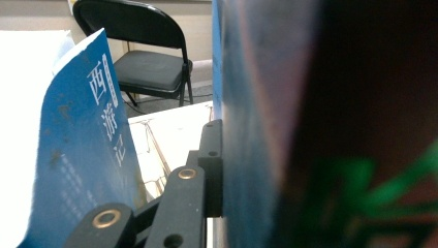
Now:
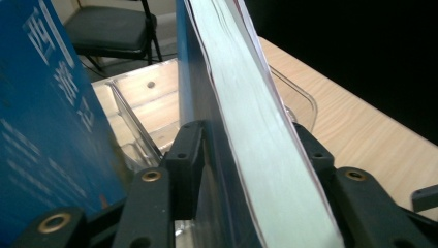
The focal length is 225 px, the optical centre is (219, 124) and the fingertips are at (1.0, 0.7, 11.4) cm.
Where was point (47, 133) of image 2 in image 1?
[87, 168]
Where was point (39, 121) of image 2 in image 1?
[85, 155]
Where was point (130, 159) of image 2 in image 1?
[151, 196]
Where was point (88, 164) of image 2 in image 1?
[115, 197]
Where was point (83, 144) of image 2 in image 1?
[113, 177]
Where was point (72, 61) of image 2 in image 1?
[117, 102]
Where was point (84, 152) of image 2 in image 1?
[113, 185]
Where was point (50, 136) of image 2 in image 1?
[88, 171]
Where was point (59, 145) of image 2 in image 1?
[96, 178]
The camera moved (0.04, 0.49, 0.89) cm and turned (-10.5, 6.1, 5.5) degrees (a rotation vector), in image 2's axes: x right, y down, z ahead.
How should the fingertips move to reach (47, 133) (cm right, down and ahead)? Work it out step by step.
Same point in image 1: (87, 168)
Lens distortion: small, but the point shifts too little to triangulate reliably
Depth by eye ≈ 10.8 cm
Right of the camera ≈ -8.4 cm
Down from the camera ≈ 0.5 cm
Offset = (right, down, depth) − fingertips = (-8.4, 0.5, 10.8) − (1.0, 0.7, 11.4) = (-9.4, -0.2, -0.6) cm
Would the fingertips close on that exact spot? no
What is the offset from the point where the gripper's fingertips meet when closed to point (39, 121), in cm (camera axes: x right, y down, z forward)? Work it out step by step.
Same point in image 1: (85, 155)
Lens distortion: small
Without the rotation = (85, 155) rotated by (10.5, -6.1, -5.5) degrees = (54, 129)
Shift in x = 54 − 39 = 15 px
Pixels from centre = 54 − 219 = -165 px
Depth = (focal length × move right − pixels from centre × move ahead) ÷ shift = (225 × 0.04 − (-165) × 0.89) ÷ 15 = (9 − (-146.85)) ÷ 15 = 155.85 ÷ 15 = 10.4 cm
Right of the camera = (x − centre x) × depth ÷ focal length = (39 − 219) × 10.4 ÷ 225 = -8.3 cm
Down from the camera = (y − centre y) × depth ÷ focal length = (121 − 124) × 10.4 ÷ 225 = -0.1 cm
Offset = (right, down, depth) − fingertips = (-8.3, -0.1, 10.4) − (1.0, 0.7, 11.4) = (-9.3, -0.8, -1.0) cm
Would the fingertips close on that exact spot? no
